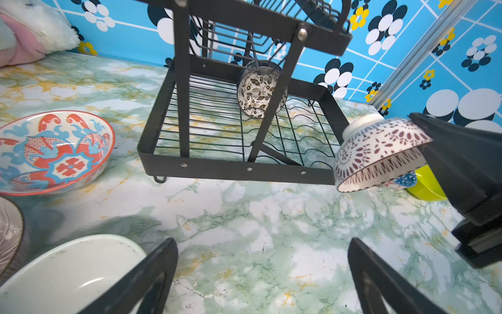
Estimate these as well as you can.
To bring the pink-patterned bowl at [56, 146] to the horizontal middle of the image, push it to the right.
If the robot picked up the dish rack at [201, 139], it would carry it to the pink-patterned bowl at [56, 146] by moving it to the left in the frame.
